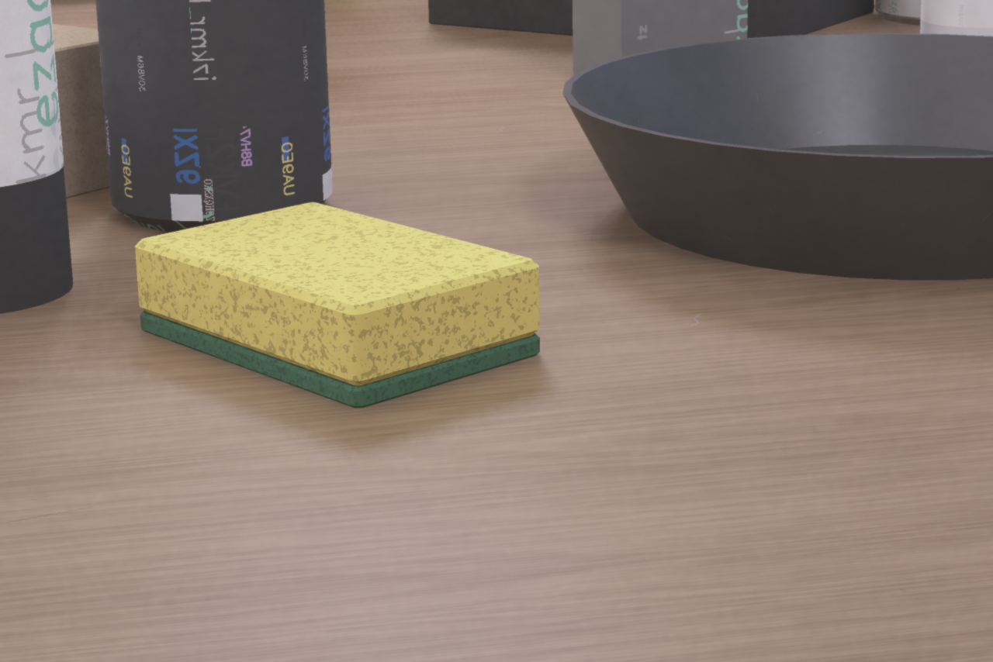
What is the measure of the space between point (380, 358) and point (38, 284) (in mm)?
152

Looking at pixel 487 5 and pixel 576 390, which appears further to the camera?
pixel 487 5

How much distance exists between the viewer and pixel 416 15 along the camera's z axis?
4.056ft

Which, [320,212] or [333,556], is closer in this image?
[333,556]

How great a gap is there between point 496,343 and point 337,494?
0.103 meters

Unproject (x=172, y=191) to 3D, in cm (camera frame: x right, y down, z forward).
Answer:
(-11.4, -4.9, 73.6)

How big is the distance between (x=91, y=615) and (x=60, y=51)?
39.5 centimetres

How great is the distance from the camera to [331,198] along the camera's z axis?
0.792m

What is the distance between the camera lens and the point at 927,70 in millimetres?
849

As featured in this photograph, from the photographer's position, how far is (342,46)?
1.133 meters

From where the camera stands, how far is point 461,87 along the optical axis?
100.8cm

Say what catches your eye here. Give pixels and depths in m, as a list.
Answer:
- sponge [339,301]: 0.556 m

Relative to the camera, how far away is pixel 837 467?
510 millimetres

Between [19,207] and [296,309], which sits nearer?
[296,309]

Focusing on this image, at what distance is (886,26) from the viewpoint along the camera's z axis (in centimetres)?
116.2

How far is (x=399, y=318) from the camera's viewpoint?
560 mm

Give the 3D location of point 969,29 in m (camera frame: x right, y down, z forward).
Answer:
(0.239, -0.153, 1.059)

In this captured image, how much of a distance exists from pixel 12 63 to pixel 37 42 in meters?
0.013
